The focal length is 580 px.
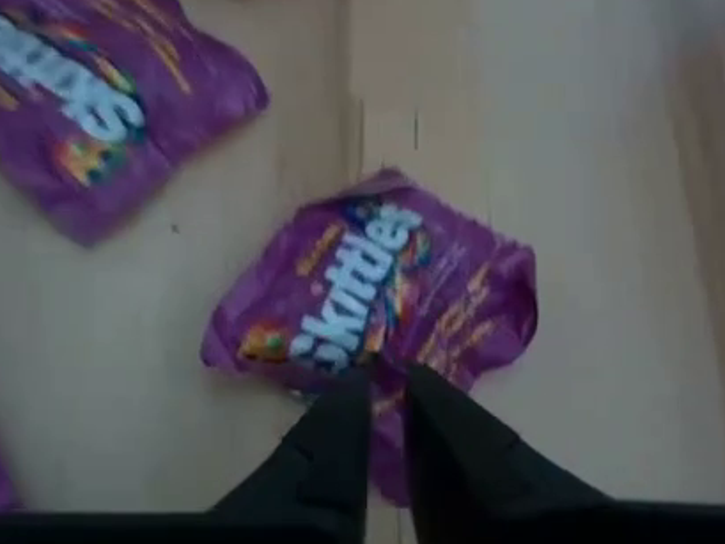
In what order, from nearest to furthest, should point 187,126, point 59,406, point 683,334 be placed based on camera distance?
1. point 59,406
2. point 187,126
3. point 683,334

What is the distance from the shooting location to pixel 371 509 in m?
0.13

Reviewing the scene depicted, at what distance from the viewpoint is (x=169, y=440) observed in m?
0.12

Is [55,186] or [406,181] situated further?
[406,181]

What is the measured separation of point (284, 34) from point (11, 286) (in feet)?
0.34

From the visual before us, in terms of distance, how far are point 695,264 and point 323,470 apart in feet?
0.52

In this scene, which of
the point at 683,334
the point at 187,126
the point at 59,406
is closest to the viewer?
the point at 59,406

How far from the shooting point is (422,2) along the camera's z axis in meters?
0.19

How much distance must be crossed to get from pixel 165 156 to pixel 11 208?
3.8 centimetres

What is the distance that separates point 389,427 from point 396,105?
9.6 centimetres

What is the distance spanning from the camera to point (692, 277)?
0.18 m

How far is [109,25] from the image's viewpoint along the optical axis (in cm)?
14.6

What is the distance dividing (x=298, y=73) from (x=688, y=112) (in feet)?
0.44

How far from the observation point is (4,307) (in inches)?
4.82

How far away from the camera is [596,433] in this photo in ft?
0.50

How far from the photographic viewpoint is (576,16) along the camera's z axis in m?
0.21

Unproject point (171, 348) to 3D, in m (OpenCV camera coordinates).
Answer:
(-0.044, 0.018, 0.130)

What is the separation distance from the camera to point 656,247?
0.18 metres

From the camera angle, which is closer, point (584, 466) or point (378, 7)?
point (584, 466)

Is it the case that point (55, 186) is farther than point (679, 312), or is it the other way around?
point (679, 312)

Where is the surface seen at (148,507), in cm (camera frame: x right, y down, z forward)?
(-4.5, 5.0, 11.6)

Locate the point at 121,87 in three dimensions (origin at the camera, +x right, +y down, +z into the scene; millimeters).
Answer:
(-59, -45, 138)

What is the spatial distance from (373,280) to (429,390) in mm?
46
